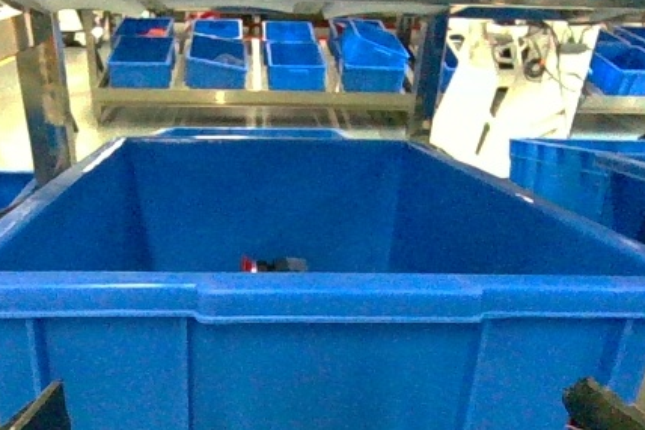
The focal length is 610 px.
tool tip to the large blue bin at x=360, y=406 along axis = 14.7 centimetres.
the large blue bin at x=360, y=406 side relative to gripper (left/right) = Right.
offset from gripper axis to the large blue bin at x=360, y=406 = Right: 3.8 centimetres, then down: 12.7 centimetres.
